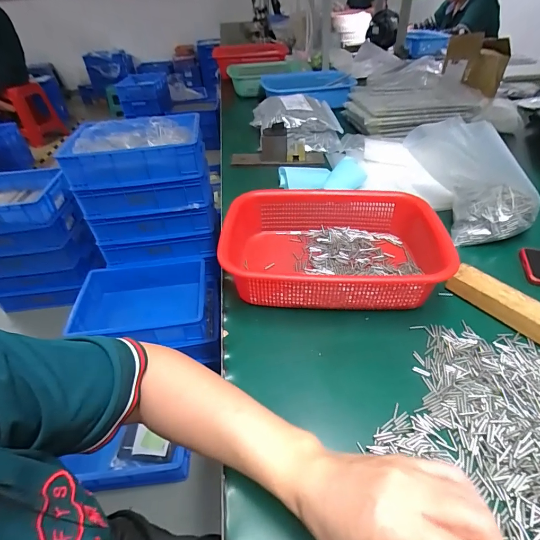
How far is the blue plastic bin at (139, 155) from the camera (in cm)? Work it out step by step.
Endpoints: (56, 159), (203, 145)
Real size ≈ 48.7 cm
Apparent size = √((203 − 56)² + (159 − 145)²) = 148 px
Focal length ≈ 340 px
Depth = focal length × real size ÷ apparent size = 340 × 48.7 ÷ 148 = 111.9 cm
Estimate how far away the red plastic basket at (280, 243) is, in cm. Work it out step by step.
Endpoints: (217, 247), (457, 252)
Real size ≈ 33.7 cm
Apparent size = √((457 − 217)² + (252 − 247)²) = 240 px
Depth = focal length × real size ÷ apparent size = 340 × 33.7 ÷ 240 = 47.7 cm
